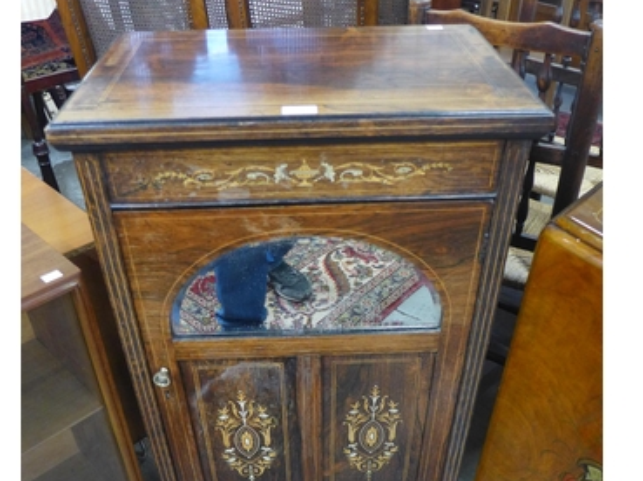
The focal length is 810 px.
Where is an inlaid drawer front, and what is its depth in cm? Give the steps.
Position in the image: (300, 173)
Edge pixels: (108, 176), (499, 162)
Apparent size = √((499 − 108)² + (176 − 162)²) = 391 px
Actual size ≈ 51.9 cm
Distance from the camera = focal length × actual size ÷ apparent size = 810 × 51.9 ÷ 391 = 107.5 cm
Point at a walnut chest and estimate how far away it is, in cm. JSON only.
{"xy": [347, 220], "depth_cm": 113.2}
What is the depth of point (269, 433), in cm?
144.0
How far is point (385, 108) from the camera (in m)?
1.040
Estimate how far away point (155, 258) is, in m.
1.167
